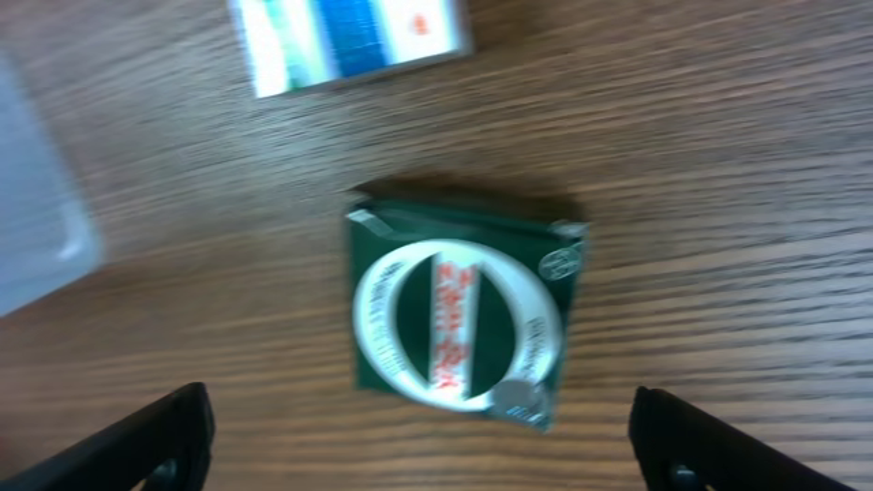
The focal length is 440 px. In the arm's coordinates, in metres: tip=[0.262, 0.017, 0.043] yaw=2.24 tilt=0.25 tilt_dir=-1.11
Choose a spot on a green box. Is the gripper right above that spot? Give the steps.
Green box: pixel (464, 317)
Where the gripper would land: (457, 335)
Offset right in the picture ≈ 0.002 m
Offset up in the picture ≈ 0.005 m
Picture right, in the arm's axes = (cos(yaw), sin(yaw)) = (cos(2.24), sin(2.24)) = (-0.620, 0.784)
Picture up, in the arm's axes = (-sin(yaw), cos(yaw)) = (-0.784, -0.620)
Move = offset right · picture right + offset up · picture up = 0.002 · (-0.620, 0.784) + 0.005 · (-0.784, -0.620) = (-0.005, -0.002) m
New position = tip + move = (0.262, 0.017) + (-0.005, -0.002) = (0.257, 0.015) m
Distance to move = √((-0.005)² + (-0.002)²) = 0.005 m
Lined up (within 0.02 m)? 0.005 < 0.02, so yes
